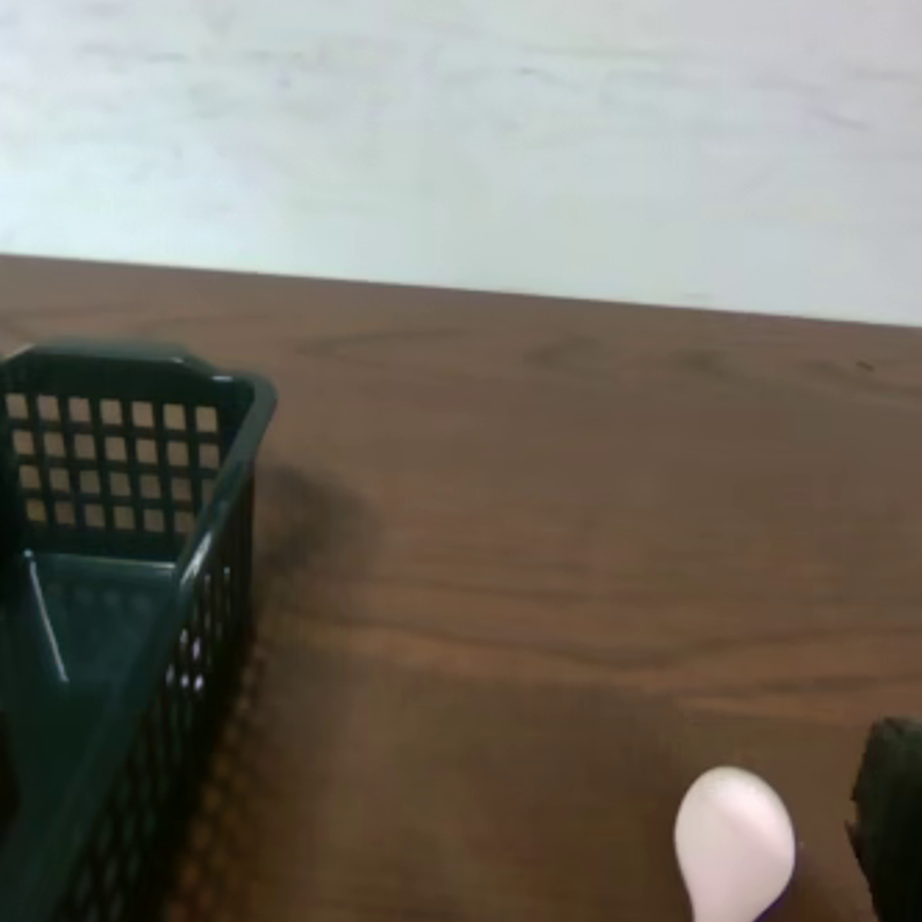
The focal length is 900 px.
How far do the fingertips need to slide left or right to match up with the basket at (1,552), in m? 0.168 m to the left, more or less.
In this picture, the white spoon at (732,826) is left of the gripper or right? Going by the photo, right.
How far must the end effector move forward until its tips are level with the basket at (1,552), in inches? Roughly 9.0 in ahead of the tips.
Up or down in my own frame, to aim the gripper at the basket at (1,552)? It's down.
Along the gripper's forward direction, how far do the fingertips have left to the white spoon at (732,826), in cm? The white spoon at (732,826): 10.8 cm.
